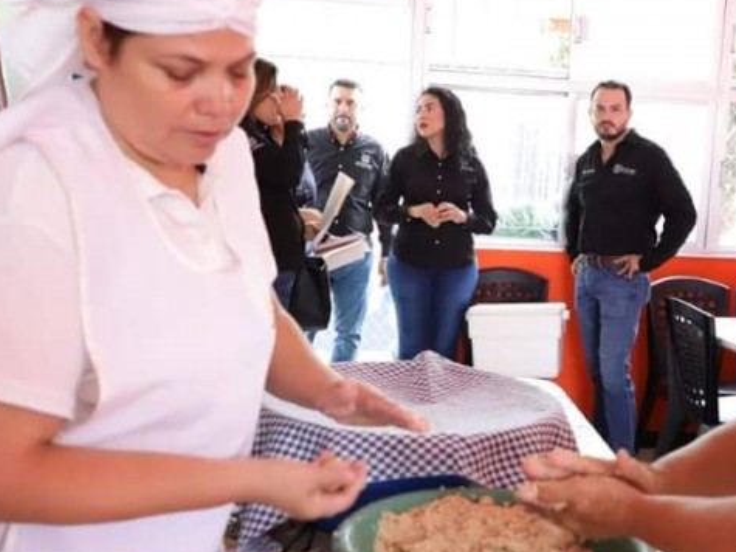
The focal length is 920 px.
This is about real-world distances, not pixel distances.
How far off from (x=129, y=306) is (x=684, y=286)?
3.95 m

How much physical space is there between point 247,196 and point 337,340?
308 cm

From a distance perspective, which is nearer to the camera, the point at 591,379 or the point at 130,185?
the point at 130,185

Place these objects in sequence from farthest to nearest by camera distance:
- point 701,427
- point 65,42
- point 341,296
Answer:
point 341,296 > point 701,427 > point 65,42

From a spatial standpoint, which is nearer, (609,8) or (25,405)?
(25,405)

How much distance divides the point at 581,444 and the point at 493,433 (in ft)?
1.36

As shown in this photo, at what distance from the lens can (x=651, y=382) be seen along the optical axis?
439 centimetres

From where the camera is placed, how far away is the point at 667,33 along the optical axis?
4.49 metres

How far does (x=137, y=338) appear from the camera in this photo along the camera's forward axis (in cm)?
90

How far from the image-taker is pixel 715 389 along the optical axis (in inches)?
120

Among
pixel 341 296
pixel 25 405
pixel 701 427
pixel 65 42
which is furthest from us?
pixel 341 296

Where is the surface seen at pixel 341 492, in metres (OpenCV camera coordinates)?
(-0.03, 0.23, 0.96)

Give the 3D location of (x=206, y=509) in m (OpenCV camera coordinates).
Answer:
(-0.16, 0.24, 0.96)

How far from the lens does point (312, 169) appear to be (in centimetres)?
429

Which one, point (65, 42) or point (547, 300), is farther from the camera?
point (547, 300)

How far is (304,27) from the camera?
443 centimetres

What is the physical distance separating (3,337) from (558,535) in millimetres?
672

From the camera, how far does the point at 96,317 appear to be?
88cm

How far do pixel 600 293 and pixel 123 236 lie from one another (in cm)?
336

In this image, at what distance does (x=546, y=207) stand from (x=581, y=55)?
76 centimetres

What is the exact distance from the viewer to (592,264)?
4038mm

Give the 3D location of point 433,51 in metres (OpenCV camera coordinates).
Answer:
(0.32, -1.07, 4.45)

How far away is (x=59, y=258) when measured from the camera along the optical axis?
2.83ft
